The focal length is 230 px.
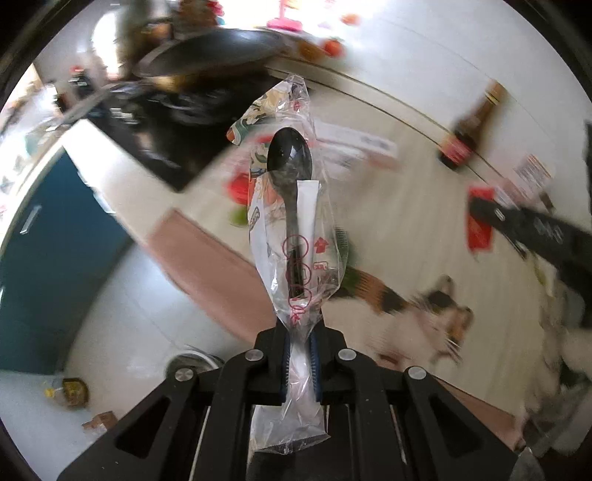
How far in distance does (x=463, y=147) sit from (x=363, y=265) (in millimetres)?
329

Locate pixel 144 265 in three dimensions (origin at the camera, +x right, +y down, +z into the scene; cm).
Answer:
(-83.7, 8.6, 103.9)

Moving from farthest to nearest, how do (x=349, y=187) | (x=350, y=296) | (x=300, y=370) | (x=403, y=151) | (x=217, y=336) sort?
1. (x=217, y=336)
2. (x=403, y=151)
3. (x=349, y=187)
4. (x=350, y=296)
5. (x=300, y=370)

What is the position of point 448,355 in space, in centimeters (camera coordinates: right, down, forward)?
(23.4, 16.3, 27.0)

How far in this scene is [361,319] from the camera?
0.28m

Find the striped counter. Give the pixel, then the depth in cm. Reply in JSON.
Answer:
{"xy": [389, 222], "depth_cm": 33.6}

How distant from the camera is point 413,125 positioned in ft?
1.32

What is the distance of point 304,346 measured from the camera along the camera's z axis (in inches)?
4.24

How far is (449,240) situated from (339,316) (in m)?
0.24

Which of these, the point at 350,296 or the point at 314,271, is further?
the point at 350,296

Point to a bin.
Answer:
(192,365)

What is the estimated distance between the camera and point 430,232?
0.34 m

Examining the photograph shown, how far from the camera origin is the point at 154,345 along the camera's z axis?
0.91 m

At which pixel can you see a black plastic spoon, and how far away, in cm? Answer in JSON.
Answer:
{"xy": [289, 163], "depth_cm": 12.0}

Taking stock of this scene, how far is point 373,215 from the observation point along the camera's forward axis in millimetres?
336

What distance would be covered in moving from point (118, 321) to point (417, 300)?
1366mm

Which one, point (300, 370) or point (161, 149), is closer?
point (300, 370)

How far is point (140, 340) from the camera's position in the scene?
2.981 feet

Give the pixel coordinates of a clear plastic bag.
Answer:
(296, 237)

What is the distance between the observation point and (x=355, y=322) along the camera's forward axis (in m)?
0.28

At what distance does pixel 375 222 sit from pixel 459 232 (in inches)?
7.24
